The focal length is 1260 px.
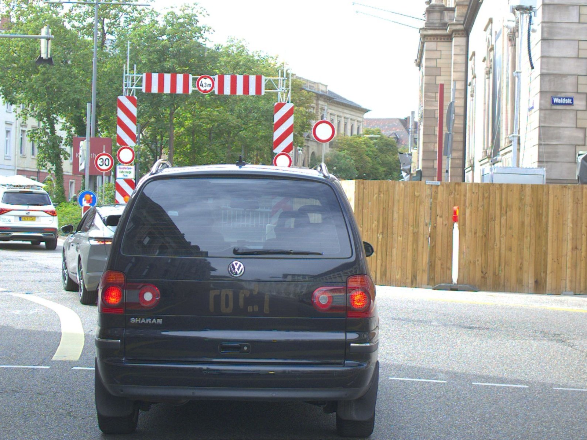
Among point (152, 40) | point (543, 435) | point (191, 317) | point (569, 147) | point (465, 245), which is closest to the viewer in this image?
point (191, 317)

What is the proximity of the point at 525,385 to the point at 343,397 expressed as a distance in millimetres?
4430

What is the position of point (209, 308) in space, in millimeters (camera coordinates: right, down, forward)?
(-468, 491, 7019)

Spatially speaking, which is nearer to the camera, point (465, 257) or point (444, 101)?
point (465, 257)

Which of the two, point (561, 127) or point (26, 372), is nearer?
point (26, 372)

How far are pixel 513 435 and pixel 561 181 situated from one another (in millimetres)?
20190

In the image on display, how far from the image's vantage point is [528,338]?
15.1 m

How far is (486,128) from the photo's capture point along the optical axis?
49969mm

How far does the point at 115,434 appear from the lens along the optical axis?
7484mm

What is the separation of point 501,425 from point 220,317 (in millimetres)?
2773

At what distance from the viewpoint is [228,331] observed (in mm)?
7016

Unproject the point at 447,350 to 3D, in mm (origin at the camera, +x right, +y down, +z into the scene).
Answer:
(1659, 1396, 13567)

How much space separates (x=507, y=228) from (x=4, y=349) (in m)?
12.7

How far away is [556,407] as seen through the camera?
9.77 meters

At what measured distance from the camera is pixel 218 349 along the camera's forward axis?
6983 mm

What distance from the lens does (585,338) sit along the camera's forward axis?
614 inches

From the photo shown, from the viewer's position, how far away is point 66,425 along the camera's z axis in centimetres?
850

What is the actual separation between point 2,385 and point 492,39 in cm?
3935

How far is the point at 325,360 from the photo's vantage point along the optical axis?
700 centimetres

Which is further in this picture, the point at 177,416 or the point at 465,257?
the point at 465,257

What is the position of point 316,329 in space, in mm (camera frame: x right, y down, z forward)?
(130, 603, 6989)

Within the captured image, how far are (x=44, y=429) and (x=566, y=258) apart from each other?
1620 centimetres

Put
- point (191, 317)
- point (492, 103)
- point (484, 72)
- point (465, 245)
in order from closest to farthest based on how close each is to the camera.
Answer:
point (191, 317), point (465, 245), point (492, 103), point (484, 72)
